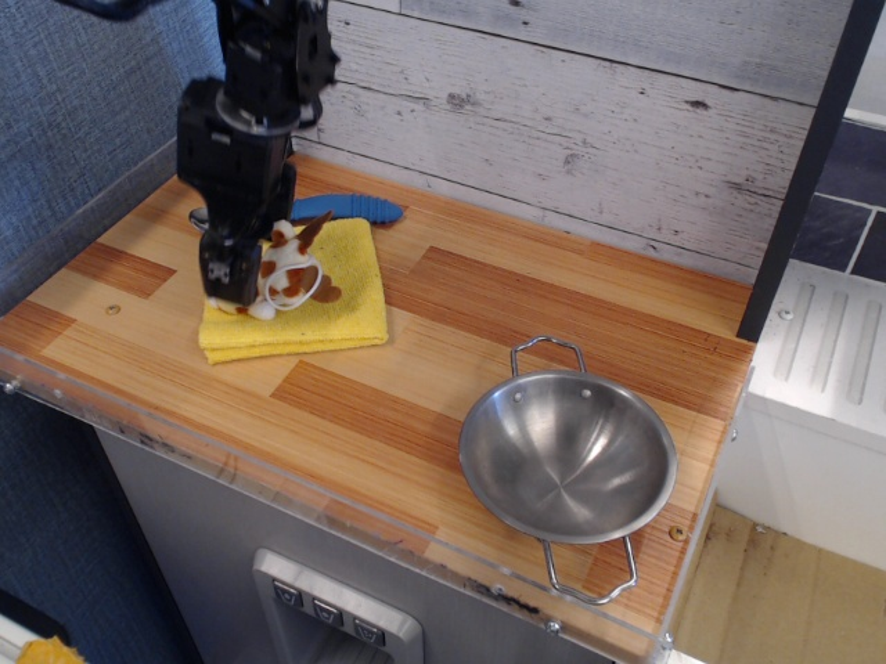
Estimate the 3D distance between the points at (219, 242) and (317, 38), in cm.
10.6
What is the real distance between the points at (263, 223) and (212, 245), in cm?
8.3
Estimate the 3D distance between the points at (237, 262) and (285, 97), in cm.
8.6
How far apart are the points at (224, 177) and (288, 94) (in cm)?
5.8
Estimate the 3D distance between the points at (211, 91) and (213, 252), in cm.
7.7
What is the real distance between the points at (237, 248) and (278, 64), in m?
0.095
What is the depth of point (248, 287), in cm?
43.8
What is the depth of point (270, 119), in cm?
39.1
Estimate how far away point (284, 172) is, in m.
0.471
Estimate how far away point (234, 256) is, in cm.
42.1
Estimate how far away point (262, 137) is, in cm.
39.3
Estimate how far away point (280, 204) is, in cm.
48.4
